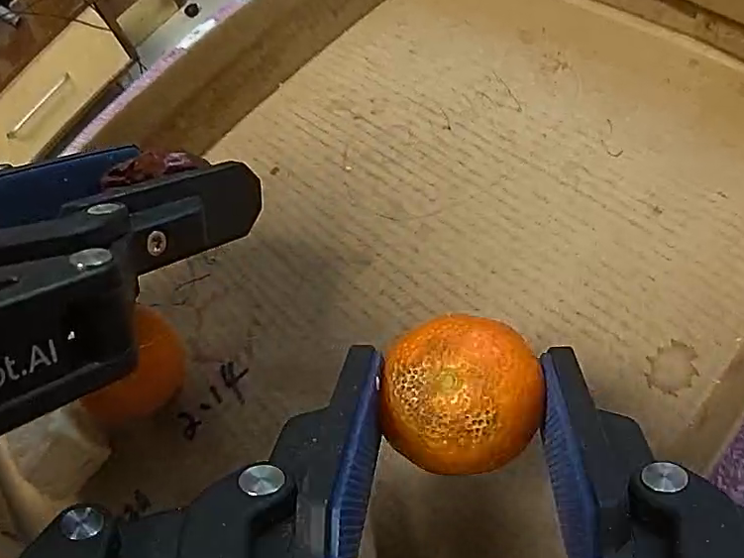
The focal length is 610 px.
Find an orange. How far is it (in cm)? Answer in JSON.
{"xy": [460, 385], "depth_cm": 10.3}
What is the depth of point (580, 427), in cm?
9.0
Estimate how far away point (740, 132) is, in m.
0.180
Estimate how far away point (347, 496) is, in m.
0.077
